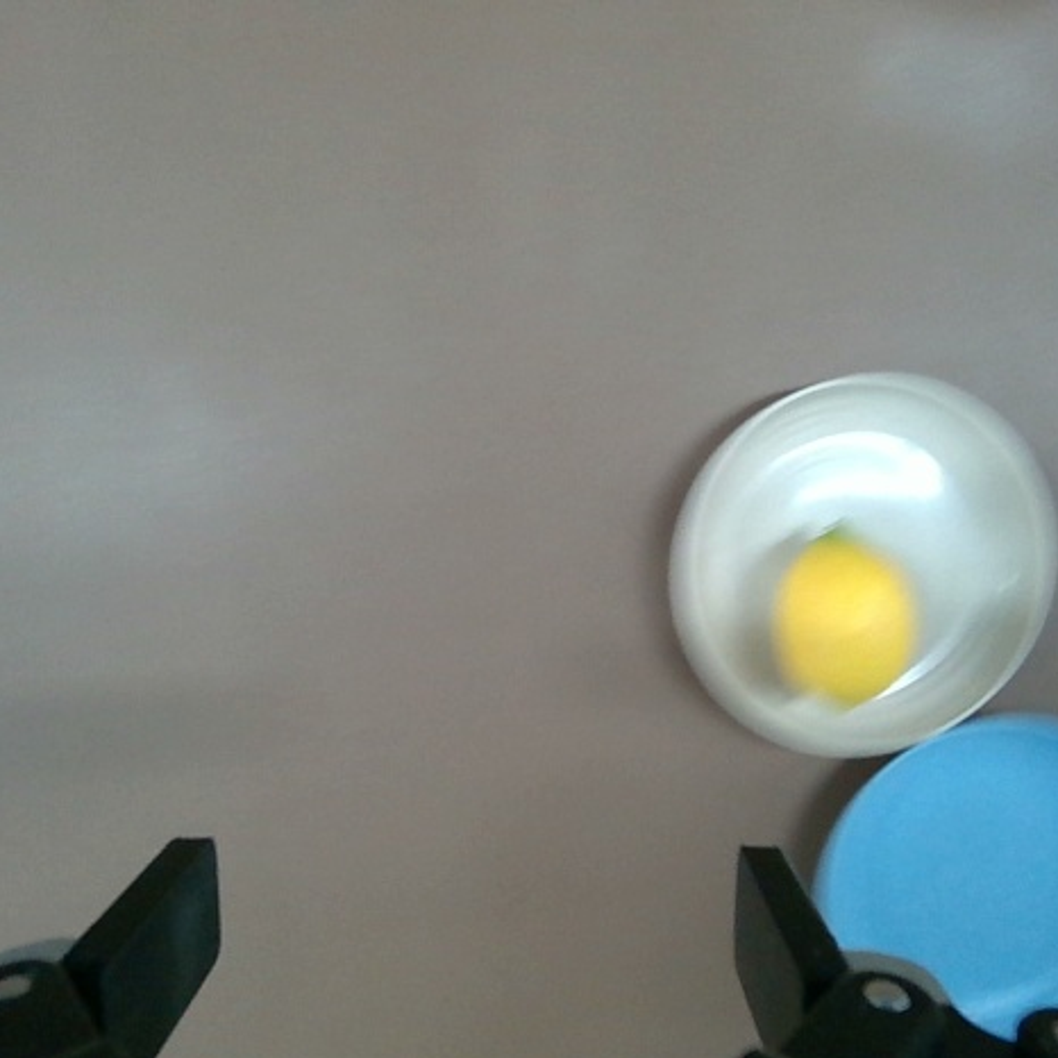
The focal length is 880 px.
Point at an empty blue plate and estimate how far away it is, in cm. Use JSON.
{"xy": [1002, 863], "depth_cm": 49.8}
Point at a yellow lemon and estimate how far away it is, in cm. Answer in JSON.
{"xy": [845, 618], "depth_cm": 41.9}
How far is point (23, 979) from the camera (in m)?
0.105
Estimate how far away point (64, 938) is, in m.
0.484
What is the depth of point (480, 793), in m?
0.487
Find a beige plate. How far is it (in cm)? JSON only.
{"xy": [947, 468], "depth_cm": 47.0}
